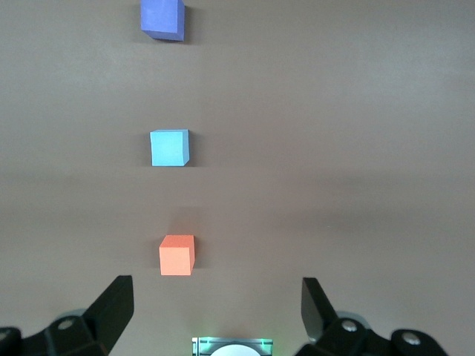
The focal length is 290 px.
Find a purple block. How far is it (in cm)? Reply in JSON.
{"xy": [162, 18], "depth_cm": 46.6}
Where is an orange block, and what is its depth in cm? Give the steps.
Position in the image: (176, 254)
Edges: (177, 234), (177, 275)
Size in the image = 275 - 234 = 41 px
True size ≈ 8.5 cm
Depth = focal length * true size / size in the image = 290 * 8.5 / 41 = 60.1 cm
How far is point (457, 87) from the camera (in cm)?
55.4
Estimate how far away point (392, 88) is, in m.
0.553
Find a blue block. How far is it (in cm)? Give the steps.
Position in the image: (170, 147)
Edges: (169, 130), (170, 166)
Size in the image = sqrt((170 - 169)^2 + (166 - 130)^2) = 36 px
True size ≈ 6.6 cm
Depth = focal length * true size / size in the image = 290 * 6.6 / 36 = 53.2 cm
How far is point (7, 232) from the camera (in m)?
0.618
